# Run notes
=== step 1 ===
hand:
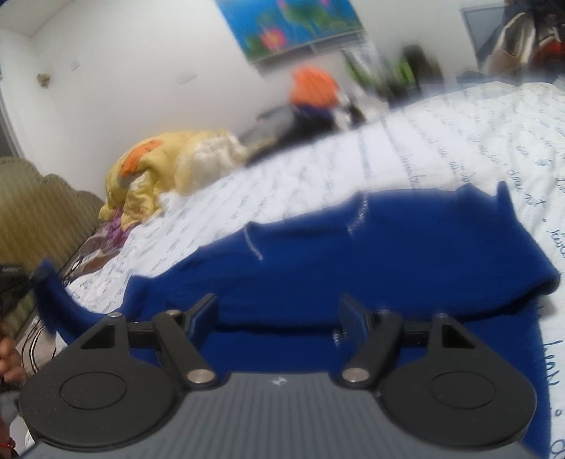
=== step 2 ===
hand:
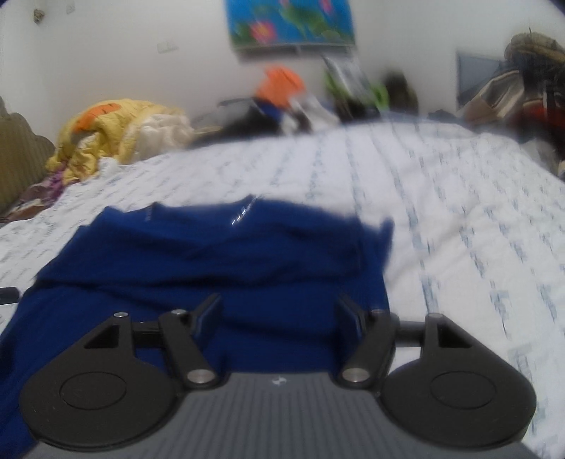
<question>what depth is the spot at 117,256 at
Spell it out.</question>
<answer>twenty-six centimetres</answer>
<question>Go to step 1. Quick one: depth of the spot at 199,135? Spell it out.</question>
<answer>ninety-three centimetres</answer>
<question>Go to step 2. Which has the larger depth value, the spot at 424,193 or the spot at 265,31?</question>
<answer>the spot at 265,31</answer>
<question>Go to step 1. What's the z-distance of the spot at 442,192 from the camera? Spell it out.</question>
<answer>twenty-six centimetres</answer>
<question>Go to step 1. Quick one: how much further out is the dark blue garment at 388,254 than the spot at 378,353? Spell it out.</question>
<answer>sixteen centimetres</answer>
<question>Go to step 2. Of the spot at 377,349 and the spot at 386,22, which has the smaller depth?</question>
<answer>the spot at 377,349</answer>
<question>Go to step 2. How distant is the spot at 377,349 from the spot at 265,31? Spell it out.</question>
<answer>two hundred forty-eight centimetres</answer>
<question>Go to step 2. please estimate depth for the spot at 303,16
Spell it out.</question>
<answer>one hundred seventy-seven centimetres</answer>
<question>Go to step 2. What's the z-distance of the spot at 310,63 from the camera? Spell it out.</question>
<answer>two hundred four centimetres</answer>
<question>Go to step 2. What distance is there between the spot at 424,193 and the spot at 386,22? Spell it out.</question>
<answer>two hundred ninety-one centimetres</answer>
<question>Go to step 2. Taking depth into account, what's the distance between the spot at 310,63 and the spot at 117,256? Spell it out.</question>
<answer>two hundred forty-four centimetres</answer>
